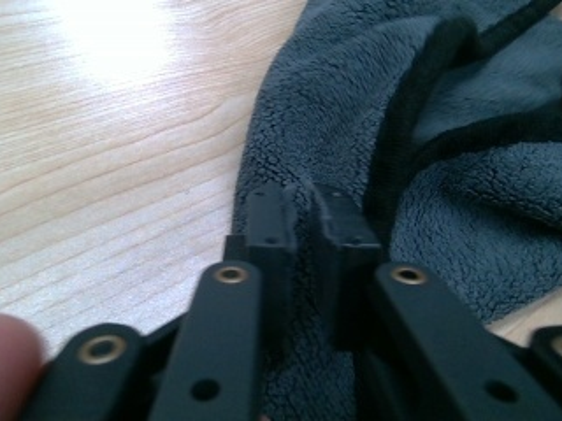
### Hey, which is nearer the camera, the spot at pixel (x=262, y=211) or the fleecy fabric near (x=448, y=176)?
spot at pixel (x=262, y=211)

### From where the camera stands, is the spot at pixel (x=115, y=220) or the spot at pixel (x=343, y=28) closer?
spot at pixel (x=115, y=220)

### Between the spot at pixel (x=299, y=185) and the spot at pixel (x=39, y=69), which is at greater depth?
spot at pixel (x=39, y=69)

### How far does the camera sit from the spot at pixel (x=255, y=318)? I need it in millimeters. Roughly is fine.
61

### What's the distance between the fleecy fabric near (x=448, y=176) and the spot at pixel (x=299, y=185)? I need it in millimeters. Roughly is fine.
62

### Measure the straight-line distance from the spot at pixel (x=343, y=28) to the spot at pixel (x=255, y=318). I need it in millimeters. Roughly is fine.
145

